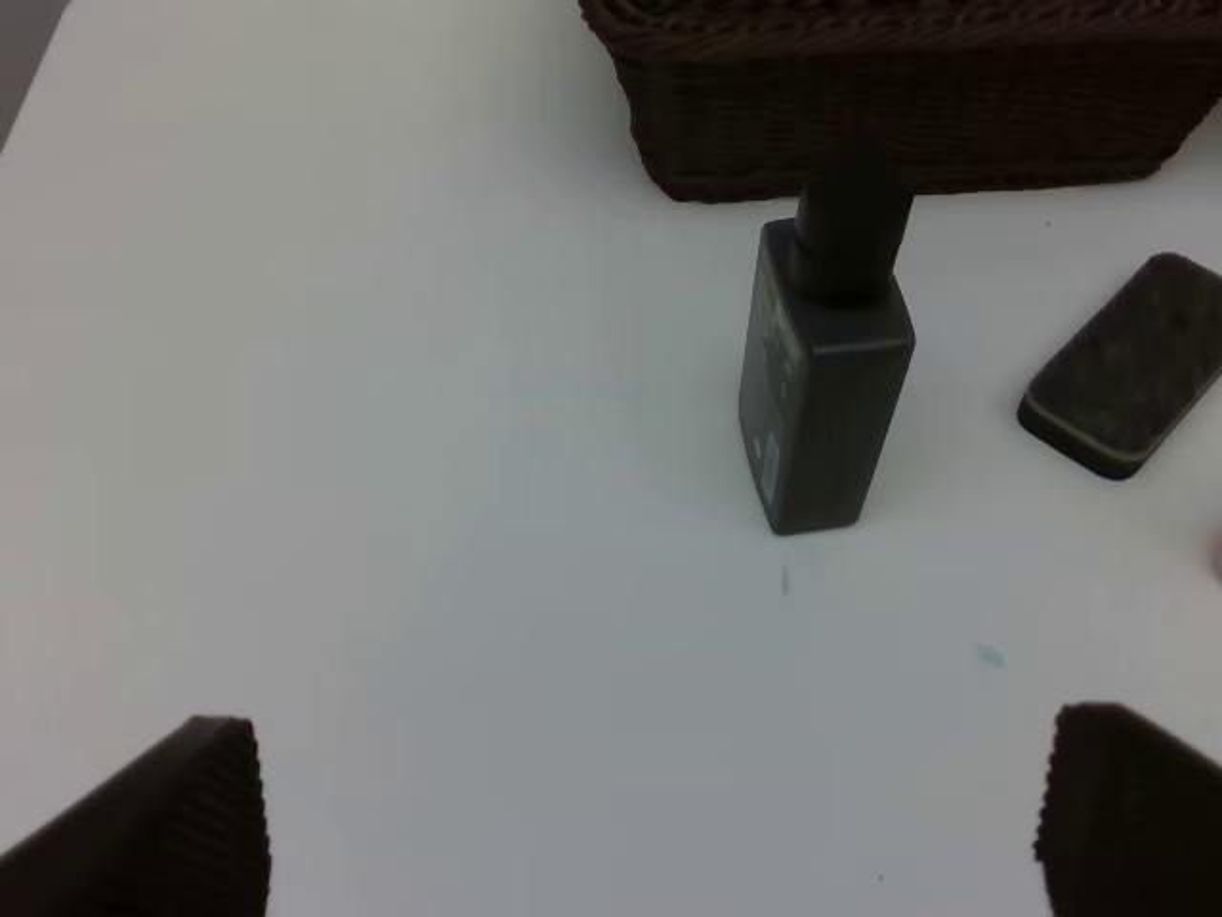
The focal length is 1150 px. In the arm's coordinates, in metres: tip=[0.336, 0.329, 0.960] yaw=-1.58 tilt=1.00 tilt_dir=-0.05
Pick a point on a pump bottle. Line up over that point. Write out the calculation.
Pump bottle: pixel (825, 383)
Going straight down, the gripper lands: below the image
Error right in the image ≈ 0.068 m
Error up in the image ≈ 0.170 m
Image right, in the arm's axes = (cos(yaw), sin(yaw)) = (cos(-1.58), sin(-1.58)) = (-0.009, -1.000)
Image up, in the arm's axes = (-sin(yaw), cos(yaw)) = (1.000, -0.009)
Move = error right × image right + error up × image up = 0.068 × (-0.009, -1.000) + 0.170 × (1.000, -0.009) = (0.169, -0.070) m
Target = tip + move = (0.336, 0.329) + (0.169, -0.070) = (0.505, 0.259) m
Distance to move = √(0.169² + (-0.070)²) = 0.183 m
Lined up already (within 0.02 m)? 0.183 ≥ 0.02, so no
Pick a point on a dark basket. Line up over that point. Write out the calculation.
Dark basket: pixel (898, 115)
Going straight down, the gripper lands: below the image
Error right in the image ≈ 0.124 m
Error up in the image ≈ 0.339 m
Image right, in the arm's axes = (cos(yaw), sin(yaw)) = (cos(-1.58), sin(-1.58)) = (-0.009, -1.000)
Image up, in the arm's axes = (-sin(yaw), cos(yaw)) = (1.000, -0.009)
Move = error right × image right + error up × image up = 0.124 × (-0.009, -1.000) + 0.339 × (1.000, -0.009) = (0.338, -0.127) m
Target = tip + move = (0.336, 0.329) + (0.338, -0.127) = (0.674, 0.202) m
Distance to move = √(0.338² + (-0.127)²) = 0.361 m
Lined up already (within 0.02 m)? 0.361 ≥ 0.02, so no
